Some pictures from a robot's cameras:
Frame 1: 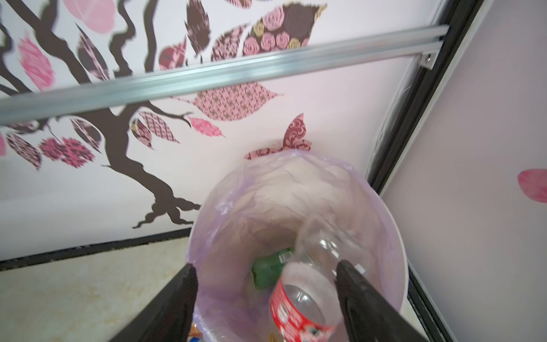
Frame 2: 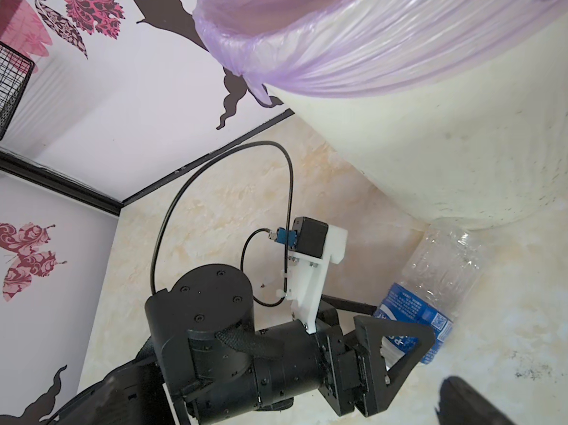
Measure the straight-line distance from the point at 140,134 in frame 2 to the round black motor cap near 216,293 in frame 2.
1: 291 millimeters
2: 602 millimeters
2
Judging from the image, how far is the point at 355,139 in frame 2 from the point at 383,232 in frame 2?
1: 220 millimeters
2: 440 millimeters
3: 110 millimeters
1
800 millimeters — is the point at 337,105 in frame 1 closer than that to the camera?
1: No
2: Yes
2
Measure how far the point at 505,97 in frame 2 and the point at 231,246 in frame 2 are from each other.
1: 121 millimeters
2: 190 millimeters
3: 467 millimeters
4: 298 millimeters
3
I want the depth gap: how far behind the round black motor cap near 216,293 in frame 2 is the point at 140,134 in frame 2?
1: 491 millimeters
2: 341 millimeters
1
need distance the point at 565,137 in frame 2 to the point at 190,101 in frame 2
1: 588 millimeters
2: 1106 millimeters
1
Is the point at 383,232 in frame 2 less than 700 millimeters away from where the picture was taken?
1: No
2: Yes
2
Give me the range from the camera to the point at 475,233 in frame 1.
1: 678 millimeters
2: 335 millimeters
2
